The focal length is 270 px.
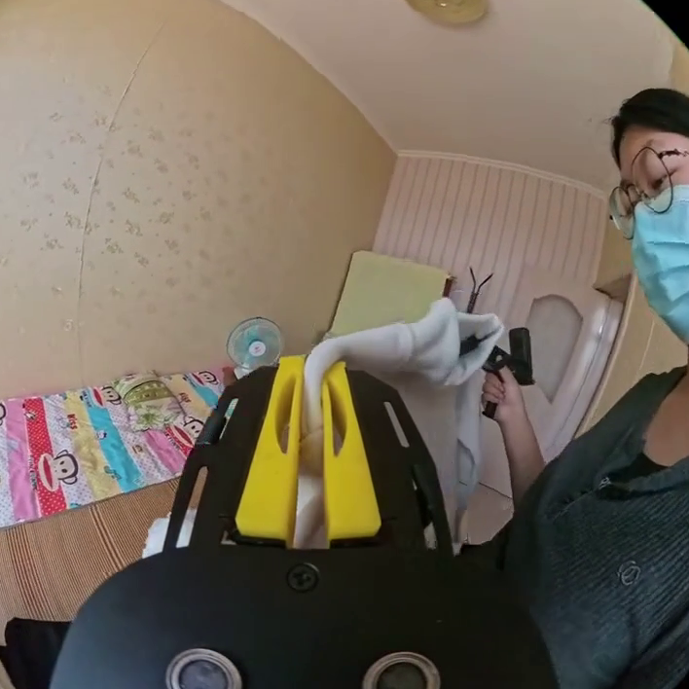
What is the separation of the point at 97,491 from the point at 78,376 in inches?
27.42

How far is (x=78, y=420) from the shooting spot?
0.821 m

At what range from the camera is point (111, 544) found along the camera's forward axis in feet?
1.609

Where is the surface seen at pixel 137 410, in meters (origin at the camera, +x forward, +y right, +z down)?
(1.054, -0.999, 0.308)

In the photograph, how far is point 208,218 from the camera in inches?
47.65

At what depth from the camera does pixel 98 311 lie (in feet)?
3.121

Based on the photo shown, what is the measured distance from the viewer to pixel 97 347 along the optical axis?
3.308 ft

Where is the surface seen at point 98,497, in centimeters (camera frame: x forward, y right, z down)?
(60.2, -85.3, 53.0)

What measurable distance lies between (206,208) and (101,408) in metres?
1.129

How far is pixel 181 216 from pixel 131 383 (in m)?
0.900

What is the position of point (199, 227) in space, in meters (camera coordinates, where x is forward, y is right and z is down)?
(1.189, -0.722, -0.608)

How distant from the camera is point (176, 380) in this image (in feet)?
4.627

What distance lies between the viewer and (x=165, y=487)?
800 mm

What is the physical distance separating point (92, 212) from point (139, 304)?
51.3cm

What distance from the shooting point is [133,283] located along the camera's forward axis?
1.048 meters

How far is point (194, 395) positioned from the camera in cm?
136.7

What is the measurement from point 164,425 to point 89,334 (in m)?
0.600

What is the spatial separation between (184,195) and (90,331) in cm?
80.3
